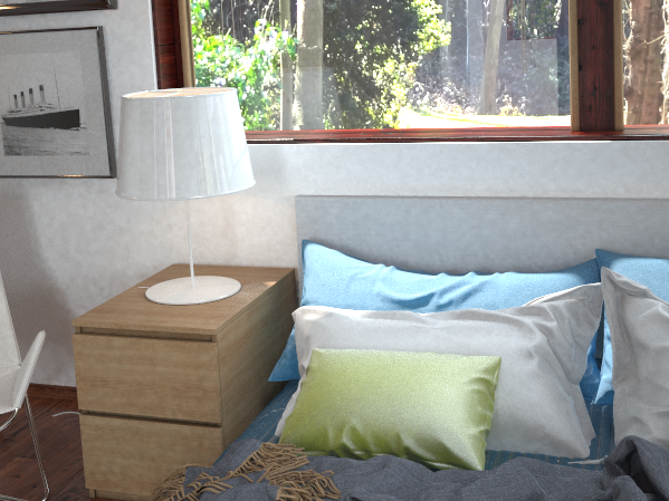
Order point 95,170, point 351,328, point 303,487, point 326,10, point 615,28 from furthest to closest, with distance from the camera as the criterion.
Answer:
point 95,170 → point 326,10 → point 615,28 → point 351,328 → point 303,487

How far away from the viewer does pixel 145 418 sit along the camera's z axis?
2681 millimetres

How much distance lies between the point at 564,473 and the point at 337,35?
163cm

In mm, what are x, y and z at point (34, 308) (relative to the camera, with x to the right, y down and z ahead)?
(-1065, 203, 3461)

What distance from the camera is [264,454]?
214cm

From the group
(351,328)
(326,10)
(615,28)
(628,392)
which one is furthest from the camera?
(326,10)

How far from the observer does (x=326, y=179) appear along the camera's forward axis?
3.01m

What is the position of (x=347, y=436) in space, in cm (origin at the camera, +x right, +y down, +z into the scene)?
(3, 41, 220)

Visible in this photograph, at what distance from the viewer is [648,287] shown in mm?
2564

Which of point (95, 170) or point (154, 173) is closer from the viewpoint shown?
point (154, 173)

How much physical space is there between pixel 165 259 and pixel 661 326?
64.3 inches

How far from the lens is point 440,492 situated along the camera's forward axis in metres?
1.79

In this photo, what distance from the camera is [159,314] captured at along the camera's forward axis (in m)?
2.68

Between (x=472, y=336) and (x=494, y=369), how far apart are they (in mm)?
118

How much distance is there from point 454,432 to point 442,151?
100 cm

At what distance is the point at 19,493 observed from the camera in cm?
283

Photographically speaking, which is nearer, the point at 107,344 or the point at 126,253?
the point at 107,344

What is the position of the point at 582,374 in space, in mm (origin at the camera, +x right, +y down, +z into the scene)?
(599, 295, 2430)

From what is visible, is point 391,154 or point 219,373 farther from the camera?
point 391,154

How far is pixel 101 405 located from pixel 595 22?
176cm

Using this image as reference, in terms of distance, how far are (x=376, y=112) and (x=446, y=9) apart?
0.39 m

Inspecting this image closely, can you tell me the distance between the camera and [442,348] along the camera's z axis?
2.38 metres

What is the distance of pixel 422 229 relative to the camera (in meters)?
2.91
